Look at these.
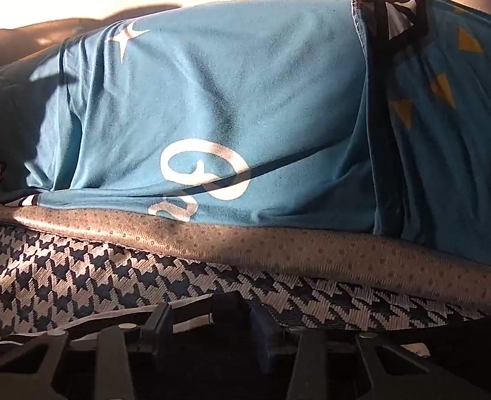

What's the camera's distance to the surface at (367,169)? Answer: 19.3 centimetres.
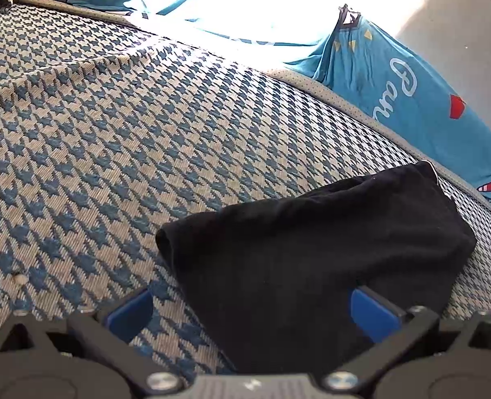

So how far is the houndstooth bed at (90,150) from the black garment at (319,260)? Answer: 21.2 centimetres.
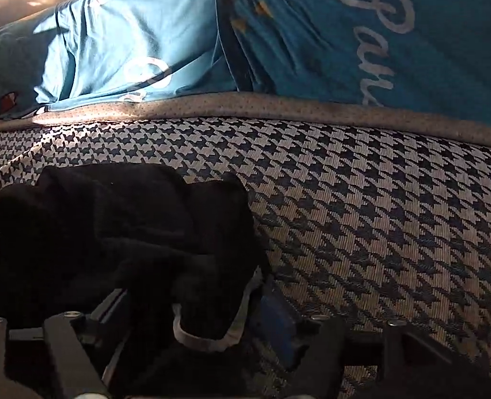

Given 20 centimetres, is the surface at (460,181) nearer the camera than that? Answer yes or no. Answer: No.
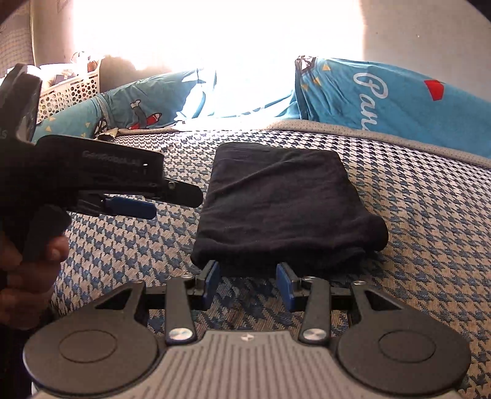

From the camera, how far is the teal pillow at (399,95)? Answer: 38.2 centimetres.
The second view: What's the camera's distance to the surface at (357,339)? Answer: 20.8 centimetres.
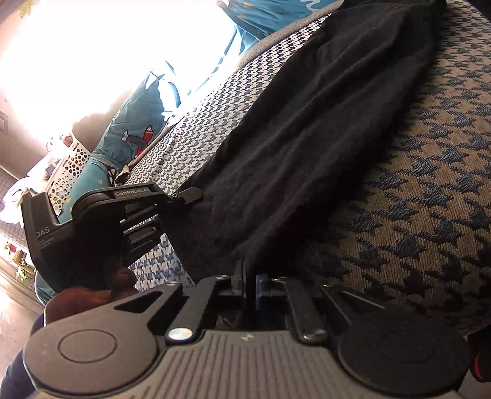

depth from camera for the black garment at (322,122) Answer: 18.4 centimetres.
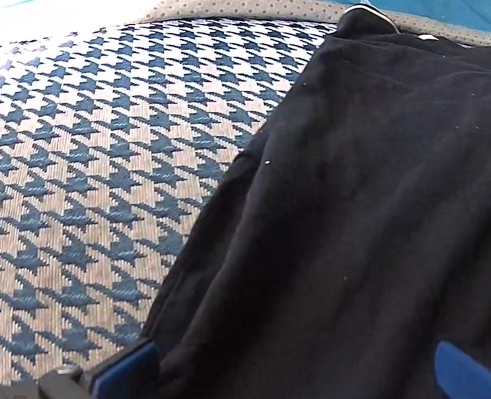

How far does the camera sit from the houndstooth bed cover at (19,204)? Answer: 20.8 centimetres.
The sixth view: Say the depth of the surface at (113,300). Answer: 18.2 centimetres.
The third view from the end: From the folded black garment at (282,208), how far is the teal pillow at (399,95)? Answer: 43.1 centimetres.
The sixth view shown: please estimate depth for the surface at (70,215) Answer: 20.7 centimetres.
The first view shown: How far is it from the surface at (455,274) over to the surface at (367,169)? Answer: 8.6 centimetres.
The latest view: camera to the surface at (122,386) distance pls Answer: 10.3 centimetres.
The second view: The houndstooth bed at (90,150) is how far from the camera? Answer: 22.6 centimetres.
